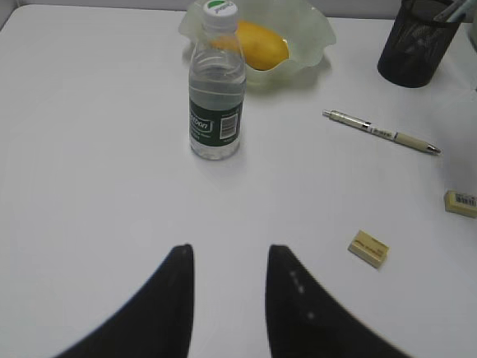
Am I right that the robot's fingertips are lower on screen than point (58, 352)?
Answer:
No
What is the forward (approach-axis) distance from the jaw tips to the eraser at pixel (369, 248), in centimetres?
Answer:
23.7 centimetres
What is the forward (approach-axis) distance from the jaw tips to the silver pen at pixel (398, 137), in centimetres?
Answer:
38.3 centimetres
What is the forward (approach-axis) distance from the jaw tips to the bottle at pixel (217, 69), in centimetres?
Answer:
29.3 centimetres
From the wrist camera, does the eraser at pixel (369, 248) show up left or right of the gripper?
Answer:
Right
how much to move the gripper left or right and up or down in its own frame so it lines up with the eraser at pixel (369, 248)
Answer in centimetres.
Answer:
Right: 13.9 centimetres, down: 13.9 centimetres
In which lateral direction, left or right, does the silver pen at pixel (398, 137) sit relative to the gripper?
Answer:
Right
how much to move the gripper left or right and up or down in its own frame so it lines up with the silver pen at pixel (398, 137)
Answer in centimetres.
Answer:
Right: 21.4 centimetres, down: 7.3 centimetres
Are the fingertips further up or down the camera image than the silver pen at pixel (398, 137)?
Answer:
Down
